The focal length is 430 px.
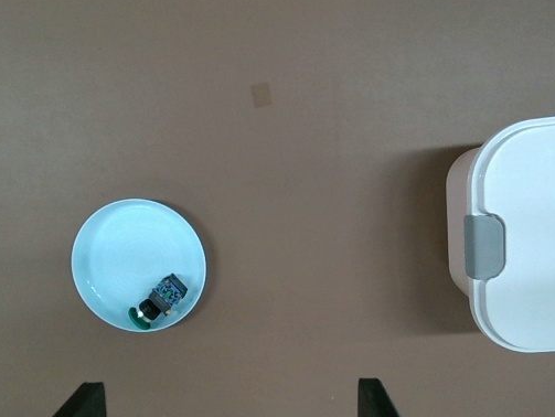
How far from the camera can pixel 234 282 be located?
23.21 inches

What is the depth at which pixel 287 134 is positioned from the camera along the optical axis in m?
0.569

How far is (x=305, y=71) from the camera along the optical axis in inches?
22.10

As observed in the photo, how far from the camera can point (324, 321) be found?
59.4 cm

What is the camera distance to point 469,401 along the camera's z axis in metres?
0.603

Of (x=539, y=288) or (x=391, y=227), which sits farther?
(x=391, y=227)

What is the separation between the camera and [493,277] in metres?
0.428

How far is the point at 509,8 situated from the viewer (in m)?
0.553

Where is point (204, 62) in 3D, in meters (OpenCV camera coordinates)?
(-0.095, -0.190, 0.561)

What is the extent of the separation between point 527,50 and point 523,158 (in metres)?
0.221

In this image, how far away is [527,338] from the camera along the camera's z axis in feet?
1.426

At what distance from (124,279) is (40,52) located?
324 millimetres

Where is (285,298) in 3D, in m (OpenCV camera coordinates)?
(0.010, 0.125, 0.591)

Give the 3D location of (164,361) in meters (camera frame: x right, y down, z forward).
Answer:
(-0.163, 0.221, 0.601)

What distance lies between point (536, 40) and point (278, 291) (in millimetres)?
462

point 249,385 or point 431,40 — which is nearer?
point 431,40

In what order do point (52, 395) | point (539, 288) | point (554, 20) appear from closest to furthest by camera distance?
1. point (539, 288)
2. point (554, 20)
3. point (52, 395)

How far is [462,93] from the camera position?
56.3 cm

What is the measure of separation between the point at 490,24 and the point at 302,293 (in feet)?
1.382

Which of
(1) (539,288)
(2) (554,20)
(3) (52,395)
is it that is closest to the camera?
(1) (539,288)

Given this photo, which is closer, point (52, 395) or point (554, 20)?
point (554, 20)

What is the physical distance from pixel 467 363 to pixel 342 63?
0.445 metres

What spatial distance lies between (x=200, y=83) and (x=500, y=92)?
38.7 cm
